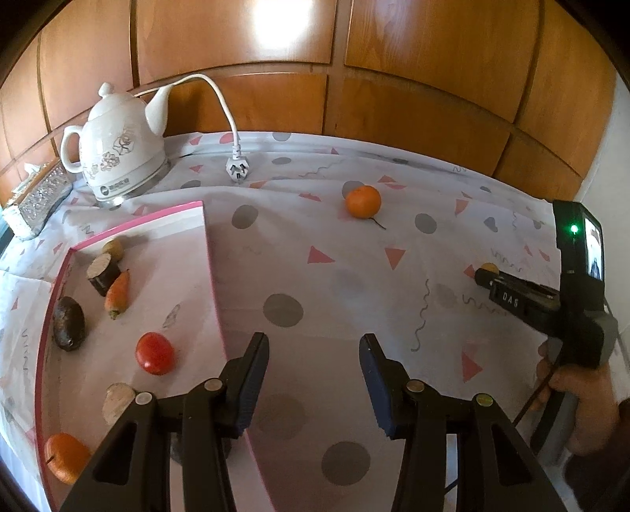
[request] distance camera the spot at pixel (x=339, y=208)
[reply] 271 mm
[request] How far off is the spot at pixel (x=167, y=91) from whoever took this picture?
[reply] 225 mm
[request] Depth to the spot at pixel (x=490, y=108), please.
[reply] 284 mm
[request] What's the distance between the spot at pixel (x=311, y=348) and the spot at pixel (x=266, y=423)?
[reply] 61 mm
[request] how far is the spot at pixel (x=167, y=91) from the spot at pixel (x=261, y=237) in real life
[reply] 280 mm
[request] How far away does the spot at pixel (x=266, y=423) sit from the point where this was shot?
[reply] 127 mm
[request] For this image, determine the depth of the spot at pixel (x=261, y=237).
[reply] 226 mm
